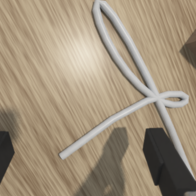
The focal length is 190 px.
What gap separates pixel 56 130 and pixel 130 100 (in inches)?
2.68

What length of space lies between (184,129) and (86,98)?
0.10m

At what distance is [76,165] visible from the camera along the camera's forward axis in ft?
0.52

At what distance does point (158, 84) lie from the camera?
17.4cm

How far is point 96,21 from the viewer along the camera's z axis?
0.15 meters

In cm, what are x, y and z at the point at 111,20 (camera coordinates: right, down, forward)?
(1.1, -6.3, 15.5)

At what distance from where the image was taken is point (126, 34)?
156 mm

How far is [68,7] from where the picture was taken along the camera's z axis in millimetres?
148

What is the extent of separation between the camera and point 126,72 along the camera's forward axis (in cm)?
15.9

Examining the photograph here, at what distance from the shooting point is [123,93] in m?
0.17

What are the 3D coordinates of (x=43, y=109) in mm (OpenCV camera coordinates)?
(-43, 9, 148)

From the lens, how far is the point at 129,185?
0.17m

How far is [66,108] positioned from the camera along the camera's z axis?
153 mm

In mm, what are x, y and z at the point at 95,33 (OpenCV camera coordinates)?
(-2, -53, 155)
